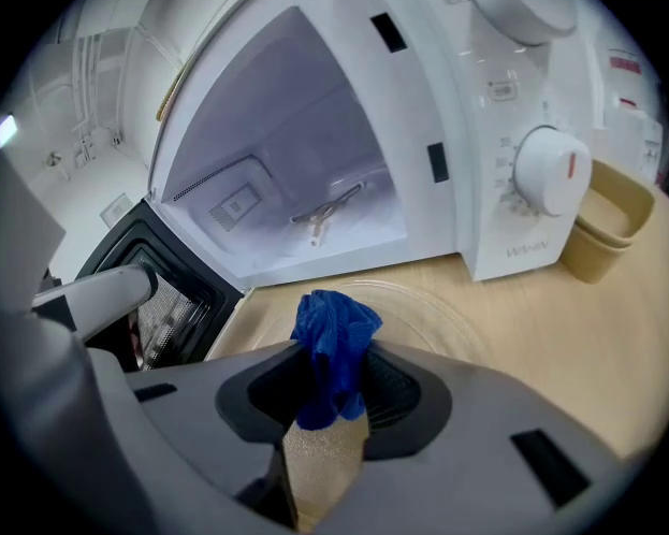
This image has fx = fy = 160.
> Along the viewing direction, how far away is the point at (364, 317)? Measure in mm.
102 mm
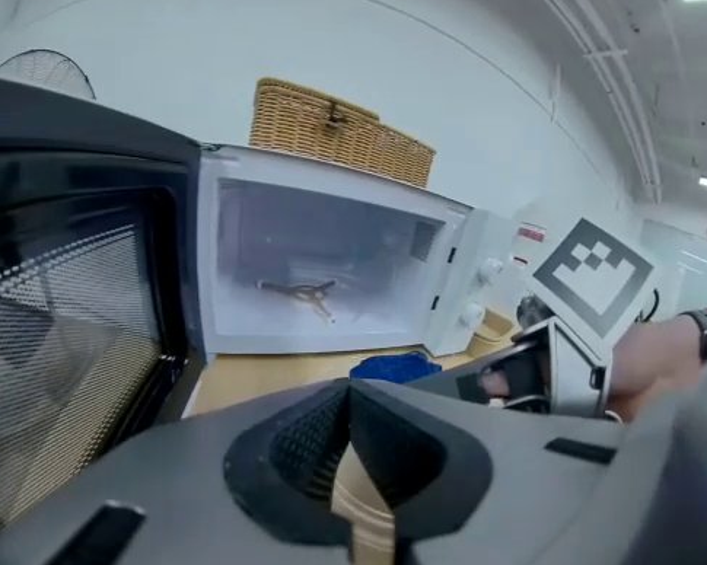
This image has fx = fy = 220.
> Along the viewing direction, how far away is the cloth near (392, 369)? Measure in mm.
183 mm
